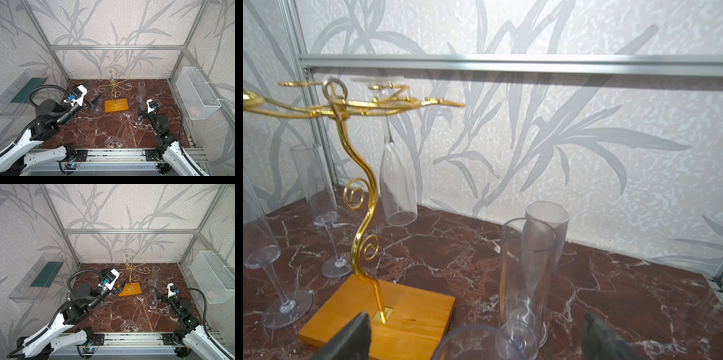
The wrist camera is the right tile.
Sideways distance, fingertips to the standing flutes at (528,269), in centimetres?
Right: 4.7 centimetres.
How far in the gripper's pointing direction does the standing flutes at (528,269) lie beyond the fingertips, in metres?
Approx. 0.076 metres.
